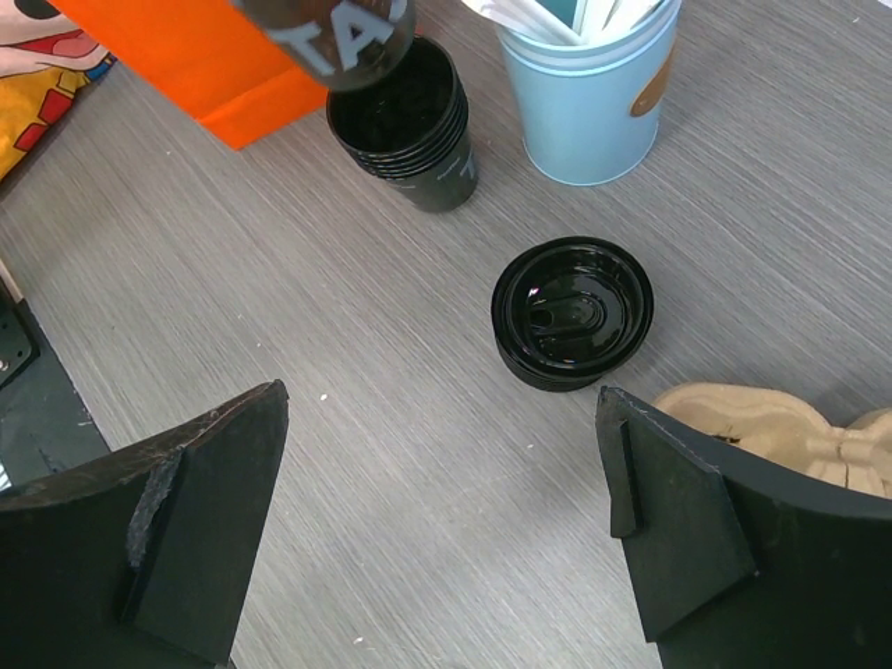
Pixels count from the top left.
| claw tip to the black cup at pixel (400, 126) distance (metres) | 0.305 |
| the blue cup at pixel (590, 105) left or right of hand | right |
